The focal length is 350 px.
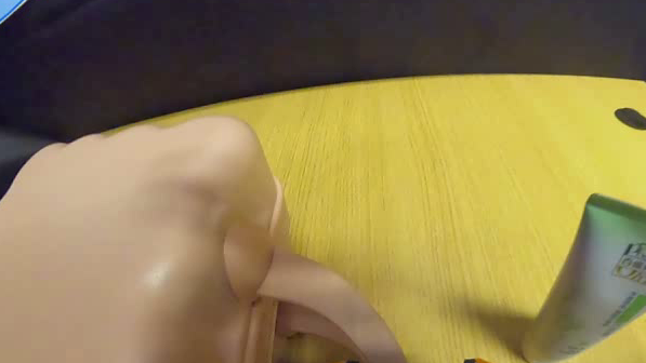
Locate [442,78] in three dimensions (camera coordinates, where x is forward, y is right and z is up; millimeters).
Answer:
(424, 151, 160)

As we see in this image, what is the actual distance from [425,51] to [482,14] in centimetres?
8.9

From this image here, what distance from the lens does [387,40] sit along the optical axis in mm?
383

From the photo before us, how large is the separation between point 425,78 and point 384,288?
12.91 inches

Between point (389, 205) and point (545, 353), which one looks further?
point (389, 205)

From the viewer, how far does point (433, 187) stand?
27.6cm

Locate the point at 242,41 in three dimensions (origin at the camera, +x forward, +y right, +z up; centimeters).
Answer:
(39.3, -10.8, 19.5)

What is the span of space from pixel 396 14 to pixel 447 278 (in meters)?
0.328

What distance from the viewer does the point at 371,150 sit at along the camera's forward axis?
1.067 feet

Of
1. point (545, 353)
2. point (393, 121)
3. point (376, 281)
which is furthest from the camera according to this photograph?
point (393, 121)

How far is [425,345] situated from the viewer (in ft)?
0.581

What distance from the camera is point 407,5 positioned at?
34.2 cm

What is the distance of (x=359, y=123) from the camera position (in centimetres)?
36.4

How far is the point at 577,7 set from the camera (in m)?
0.282

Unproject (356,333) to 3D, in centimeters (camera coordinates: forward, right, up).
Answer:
(13.7, 1.2, -7.5)

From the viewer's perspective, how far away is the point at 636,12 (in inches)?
9.70

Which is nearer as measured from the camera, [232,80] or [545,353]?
[545,353]

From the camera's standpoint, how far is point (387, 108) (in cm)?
37.8

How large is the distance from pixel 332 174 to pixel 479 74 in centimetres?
26.2

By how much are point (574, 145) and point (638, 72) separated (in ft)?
0.758

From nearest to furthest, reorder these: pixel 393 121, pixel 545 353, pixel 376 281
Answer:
pixel 545 353, pixel 376 281, pixel 393 121

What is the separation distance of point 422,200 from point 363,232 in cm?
5.8
